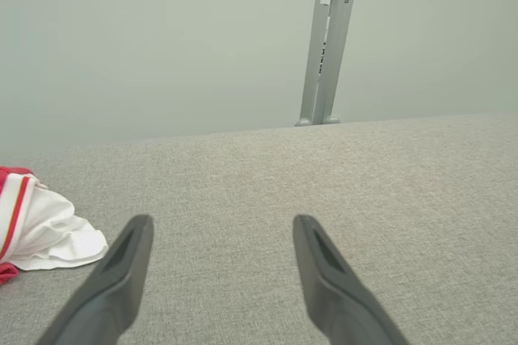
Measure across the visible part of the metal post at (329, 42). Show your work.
Actual size: about 7.7 cm
Opposite edges: (309, 40), (346, 45)
Size in pixels = sqrt((346 - 309)^2 + (45 - 40)^2) = 37 px
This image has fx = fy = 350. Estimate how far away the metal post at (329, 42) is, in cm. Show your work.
Depth = focal length * actual size / size in pixels = 350 * 7.7 / 37 = 72.8 cm
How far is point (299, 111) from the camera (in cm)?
76.3
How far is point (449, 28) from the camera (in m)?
0.71
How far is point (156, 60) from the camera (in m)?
0.65
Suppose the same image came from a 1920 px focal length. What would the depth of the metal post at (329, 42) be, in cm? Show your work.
Depth = focal length * actual size / size in pixels = 1920 * 7.7 / 37 = 399.6 cm
